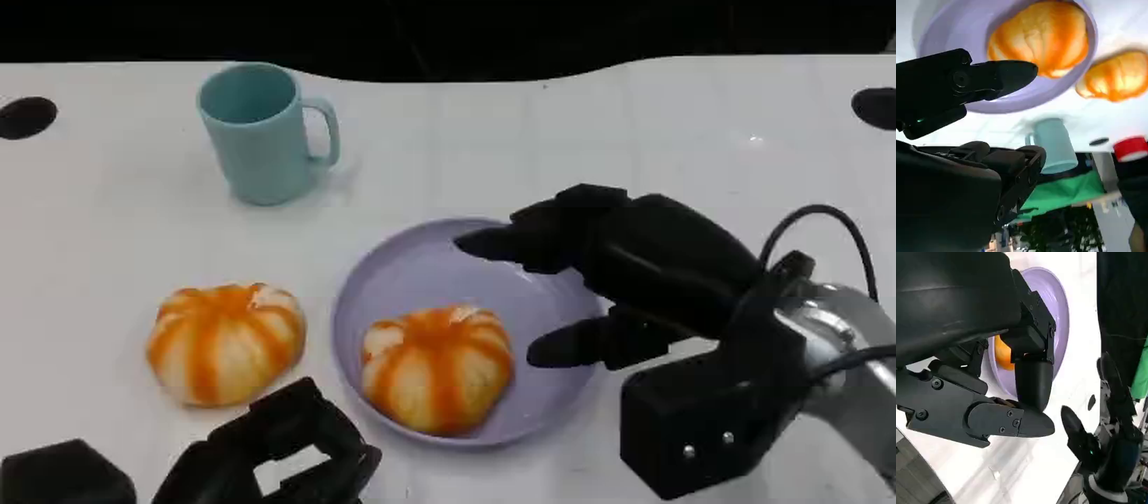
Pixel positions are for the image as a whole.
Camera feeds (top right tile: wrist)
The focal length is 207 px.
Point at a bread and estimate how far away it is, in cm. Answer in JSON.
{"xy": [1040, 35], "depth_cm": 18.0}
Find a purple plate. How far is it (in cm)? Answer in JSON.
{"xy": [943, 31], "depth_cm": 20.0}
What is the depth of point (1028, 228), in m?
4.20
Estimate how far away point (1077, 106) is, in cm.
39.1
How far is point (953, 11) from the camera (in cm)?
18.2
